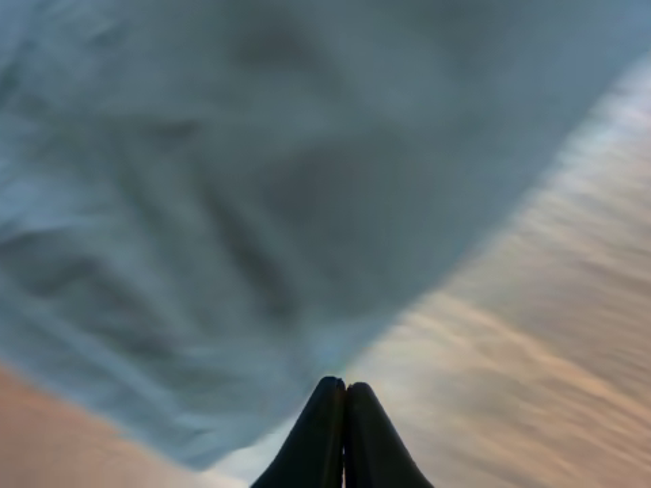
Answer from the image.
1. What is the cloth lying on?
a wooden surface
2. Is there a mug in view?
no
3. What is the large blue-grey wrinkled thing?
a piece of fabric
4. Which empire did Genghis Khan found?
the Mongol Empire
5. Looking at this photo, what's the depth of the spot at 232,202?
18.4cm
6. Does the spot at 224,204 appear closer to the camera than the spot at 71,278 in this picture?
yes
7. Distance of the spot at 579,464 from camera < 30cm?
yes
